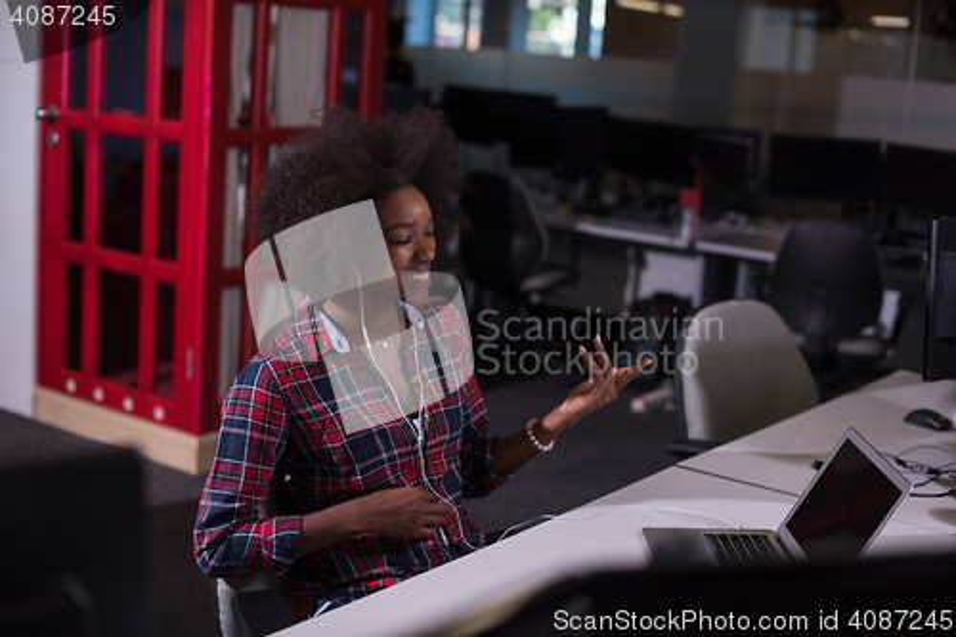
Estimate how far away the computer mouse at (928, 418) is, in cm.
219.1
